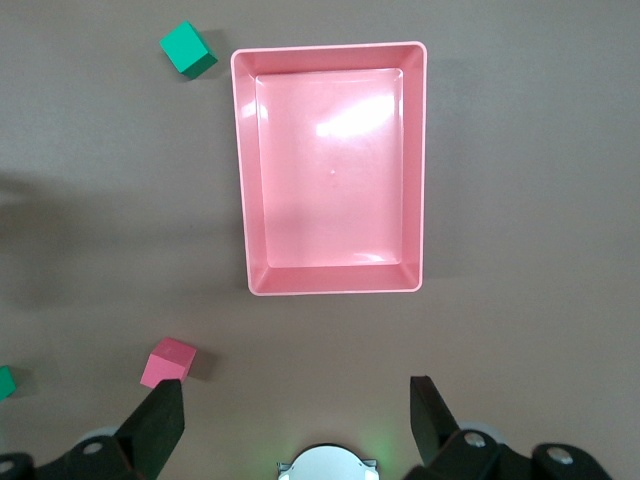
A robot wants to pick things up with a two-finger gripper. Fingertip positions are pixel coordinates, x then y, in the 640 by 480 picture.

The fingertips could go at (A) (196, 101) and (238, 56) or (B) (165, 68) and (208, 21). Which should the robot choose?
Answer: B

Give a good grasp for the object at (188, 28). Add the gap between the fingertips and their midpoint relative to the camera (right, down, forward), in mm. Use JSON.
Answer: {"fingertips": [[172, 67], [211, 37]], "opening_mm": 70, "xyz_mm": [-185, -268, 544]}

